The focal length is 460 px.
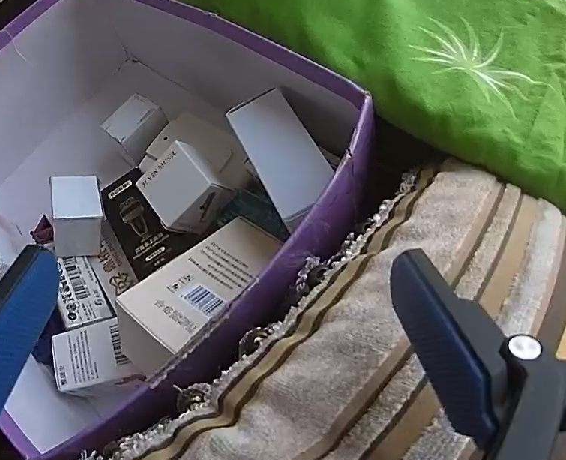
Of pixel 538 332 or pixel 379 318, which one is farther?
pixel 379 318

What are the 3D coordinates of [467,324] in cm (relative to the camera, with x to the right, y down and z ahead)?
(3.7, 2.1, 8.8)

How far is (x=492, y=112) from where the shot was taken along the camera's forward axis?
199 mm

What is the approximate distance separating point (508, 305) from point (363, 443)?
0.191 feet

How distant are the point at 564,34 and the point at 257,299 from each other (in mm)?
218

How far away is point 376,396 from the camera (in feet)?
0.390

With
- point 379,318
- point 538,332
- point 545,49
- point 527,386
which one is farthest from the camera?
point 545,49

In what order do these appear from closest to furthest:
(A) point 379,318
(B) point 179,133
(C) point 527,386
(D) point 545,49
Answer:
(C) point 527,386 → (A) point 379,318 → (D) point 545,49 → (B) point 179,133

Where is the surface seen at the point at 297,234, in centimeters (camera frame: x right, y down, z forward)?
(0.6, 0.2, 19.3)

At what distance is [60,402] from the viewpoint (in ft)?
0.843

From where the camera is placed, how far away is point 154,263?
283 millimetres

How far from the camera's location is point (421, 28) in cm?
22.8

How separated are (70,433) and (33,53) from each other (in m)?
0.313

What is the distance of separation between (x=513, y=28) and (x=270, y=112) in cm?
15.2

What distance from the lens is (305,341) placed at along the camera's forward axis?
146 mm

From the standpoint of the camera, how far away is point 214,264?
0.249 meters

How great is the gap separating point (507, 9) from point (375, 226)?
15.7cm

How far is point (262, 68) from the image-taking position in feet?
0.868

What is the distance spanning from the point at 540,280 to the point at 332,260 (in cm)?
8.6

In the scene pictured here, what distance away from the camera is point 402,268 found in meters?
0.113

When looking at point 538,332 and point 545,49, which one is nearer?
point 538,332

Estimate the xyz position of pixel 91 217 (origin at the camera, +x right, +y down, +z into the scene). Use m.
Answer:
(-0.124, -0.004, 0.283)

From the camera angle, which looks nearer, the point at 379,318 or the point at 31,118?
the point at 379,318
